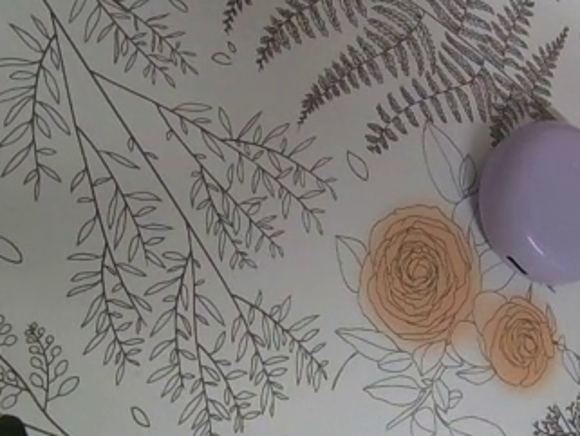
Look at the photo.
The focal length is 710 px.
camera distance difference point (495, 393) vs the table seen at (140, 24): 3.2 cm
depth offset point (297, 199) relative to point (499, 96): -3.2 cm
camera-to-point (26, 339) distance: 15.7 cm
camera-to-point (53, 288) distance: 16.1 cm
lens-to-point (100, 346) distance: 16.3 cm
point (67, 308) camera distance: 16.1 cm
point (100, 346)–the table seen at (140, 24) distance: 7.7 cm
